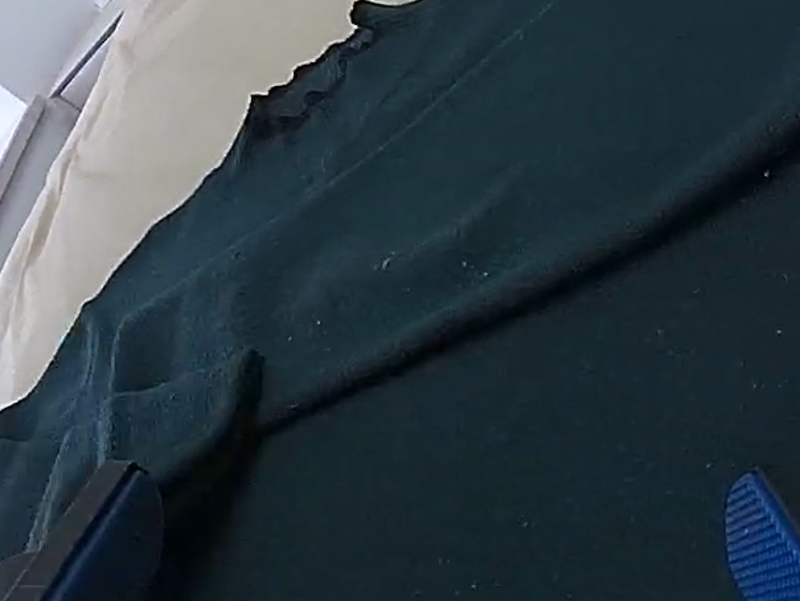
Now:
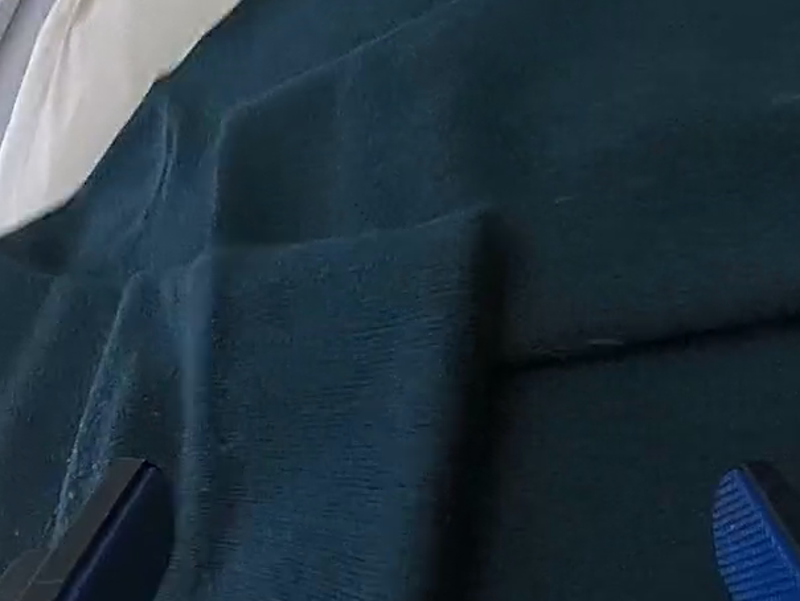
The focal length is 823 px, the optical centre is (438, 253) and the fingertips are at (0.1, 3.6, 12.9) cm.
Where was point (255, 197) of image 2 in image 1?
[137, 367]
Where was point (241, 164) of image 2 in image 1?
[130, 349]
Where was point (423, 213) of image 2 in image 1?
[221, 358]
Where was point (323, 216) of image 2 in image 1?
[170, 370]
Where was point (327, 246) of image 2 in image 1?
[172, 384]
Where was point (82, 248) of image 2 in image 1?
[36, 427]
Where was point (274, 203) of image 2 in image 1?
[145, 368]
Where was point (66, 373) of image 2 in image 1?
[25, 504]
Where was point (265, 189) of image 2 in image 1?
[142, 361]
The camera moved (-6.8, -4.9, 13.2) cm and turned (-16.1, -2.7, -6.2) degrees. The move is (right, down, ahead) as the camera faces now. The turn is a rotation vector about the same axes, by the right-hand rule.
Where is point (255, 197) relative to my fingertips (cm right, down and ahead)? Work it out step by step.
Match in image 1: (137, 367)
Lens distortion: too large to triangulate
Estimated depth ≈ 24.7 cm
Right of the camera = (x - centre x) × depth / focal length = (255 - 438) × 24.7 / 823 = -5.5 cm
Down from the camera = (y - centre y) × depth / focal length = (197 - 253) × 24.7 / 823 = -1.7 cm
From the fingertips = (right, down, depth) - fingertips = (-5.5, -1.7, 24.7) - (0.1, 3.6, 12.9) = (-5.6, -5.3, 11.8) cm
Is that point where the fingertips would close? no
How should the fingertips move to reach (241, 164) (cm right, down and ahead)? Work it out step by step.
Match in image 1: (130, 349)
Lens distortion: too large to triangulate
Estimated depth ≈ 26.0 cm
Right of the camera ≈ -6.4 cm
Down from the camera ≈ -2.9 cm
From the fingertips = (right, down, depth) - fingertips = (-6.4, -2.9, 26.0) - (0.1, 3.6, 12.9) = (-6.5, -6.5, 13.1) cm
Is that point where the fingertips would close? no
